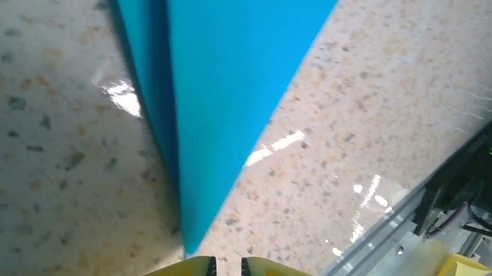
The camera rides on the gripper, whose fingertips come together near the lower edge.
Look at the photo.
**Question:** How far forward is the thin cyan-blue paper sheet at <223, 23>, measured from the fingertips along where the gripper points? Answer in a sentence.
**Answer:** The gripper's remaining advance to be level with the thin cyan-blue paper sheet at <223, 23> is 12 millimetres.

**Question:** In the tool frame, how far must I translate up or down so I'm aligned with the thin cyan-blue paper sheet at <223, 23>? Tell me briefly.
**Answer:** It's 65 millimetres up in the gripper's frame.

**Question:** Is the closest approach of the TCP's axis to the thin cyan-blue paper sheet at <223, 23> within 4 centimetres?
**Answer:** no

